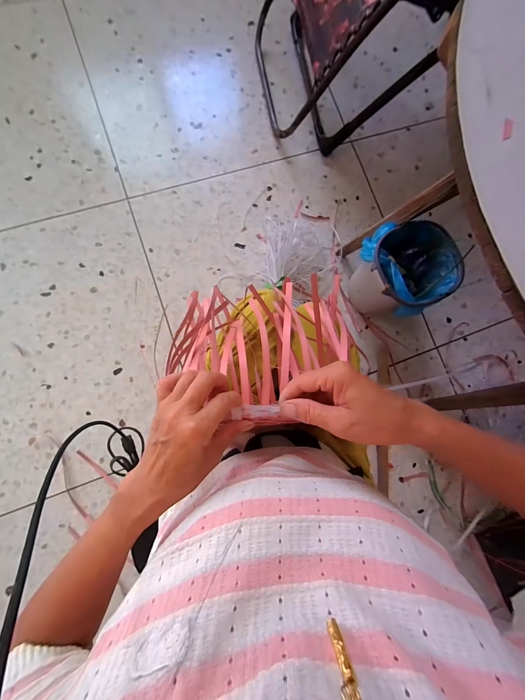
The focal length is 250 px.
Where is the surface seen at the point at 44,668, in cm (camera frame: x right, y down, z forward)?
(-17.3, 25.3, 20.2)

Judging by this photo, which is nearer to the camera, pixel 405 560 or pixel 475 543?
pixel 405 560

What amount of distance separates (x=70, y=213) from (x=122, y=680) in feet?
3.750

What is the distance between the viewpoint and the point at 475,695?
14.4cm

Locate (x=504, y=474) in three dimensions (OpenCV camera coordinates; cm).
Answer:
(22.6, 11.6, 23.6)

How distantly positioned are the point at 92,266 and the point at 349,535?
3.343 feet

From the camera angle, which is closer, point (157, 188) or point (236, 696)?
point (236, 696)

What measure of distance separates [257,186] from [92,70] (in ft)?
2.517

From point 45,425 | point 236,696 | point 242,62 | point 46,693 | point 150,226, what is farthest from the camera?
point 242,62

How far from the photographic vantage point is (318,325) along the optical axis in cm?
42.2

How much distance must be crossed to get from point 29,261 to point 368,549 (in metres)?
1.169

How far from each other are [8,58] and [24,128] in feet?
1.013

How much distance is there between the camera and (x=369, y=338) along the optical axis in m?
0.914

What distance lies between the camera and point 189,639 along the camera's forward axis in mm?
155

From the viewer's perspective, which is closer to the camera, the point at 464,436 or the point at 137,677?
the point at 137,677

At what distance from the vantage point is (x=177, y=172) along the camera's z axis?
3.060ft

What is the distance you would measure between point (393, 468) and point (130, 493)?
0.889 metres

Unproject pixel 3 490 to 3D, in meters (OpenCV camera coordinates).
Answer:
(-0.778, 0.422, 0.763)

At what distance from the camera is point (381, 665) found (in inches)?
5.84

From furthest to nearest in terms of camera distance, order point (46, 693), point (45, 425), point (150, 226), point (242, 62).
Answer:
point (242, 62), point (150, 226), point (45, 425), point (46, 693)

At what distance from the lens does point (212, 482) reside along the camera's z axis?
32.7 cm

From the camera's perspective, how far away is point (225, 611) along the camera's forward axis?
16.6 centimetres

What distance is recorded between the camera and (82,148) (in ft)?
2.959
